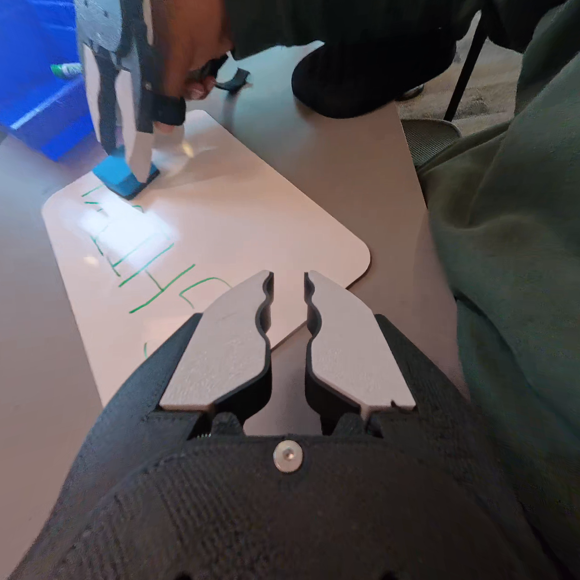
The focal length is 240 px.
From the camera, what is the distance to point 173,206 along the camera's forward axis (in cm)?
25.3

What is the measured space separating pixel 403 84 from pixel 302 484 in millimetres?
356

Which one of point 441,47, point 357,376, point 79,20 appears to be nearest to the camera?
point 357,376

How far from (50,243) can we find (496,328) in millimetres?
400

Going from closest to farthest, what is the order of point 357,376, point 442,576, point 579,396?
point 442,576
point 357,376
point 579,396

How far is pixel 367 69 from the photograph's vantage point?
0.26m

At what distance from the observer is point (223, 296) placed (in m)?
0.10

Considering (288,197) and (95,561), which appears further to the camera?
(288,197)

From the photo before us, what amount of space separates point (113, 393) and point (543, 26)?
0.40 metres

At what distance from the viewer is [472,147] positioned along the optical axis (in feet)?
0.78

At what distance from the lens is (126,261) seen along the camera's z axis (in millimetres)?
233

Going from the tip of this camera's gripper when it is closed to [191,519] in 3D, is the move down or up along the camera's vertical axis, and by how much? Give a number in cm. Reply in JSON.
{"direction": "down", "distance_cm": 4.8}

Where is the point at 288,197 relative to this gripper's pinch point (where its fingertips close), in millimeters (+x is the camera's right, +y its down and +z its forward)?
(-1, -80, 89)

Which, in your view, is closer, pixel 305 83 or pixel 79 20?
pixel 79 20

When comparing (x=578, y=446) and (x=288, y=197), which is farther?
(x=288, y=197)

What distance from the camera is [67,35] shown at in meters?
0.40

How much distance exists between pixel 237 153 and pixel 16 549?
0.35 meters

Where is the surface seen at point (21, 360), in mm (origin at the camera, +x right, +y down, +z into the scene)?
(-229, 60, 208)

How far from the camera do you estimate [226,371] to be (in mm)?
72

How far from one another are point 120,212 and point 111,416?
0.893ft

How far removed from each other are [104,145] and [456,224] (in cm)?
34.7

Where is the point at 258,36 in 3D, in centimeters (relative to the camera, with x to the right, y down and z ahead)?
(-3.0, -24.1, 23.1)

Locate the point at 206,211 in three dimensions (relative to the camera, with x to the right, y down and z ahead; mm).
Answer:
(-84, -78, 243)

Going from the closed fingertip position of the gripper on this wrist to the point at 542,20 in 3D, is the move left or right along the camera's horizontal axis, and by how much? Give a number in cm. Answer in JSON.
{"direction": "right", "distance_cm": 19.0}

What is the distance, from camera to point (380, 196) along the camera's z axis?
0.710 ft

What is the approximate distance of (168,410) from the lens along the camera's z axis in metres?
0.06

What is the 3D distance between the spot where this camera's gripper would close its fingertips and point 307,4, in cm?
25.6
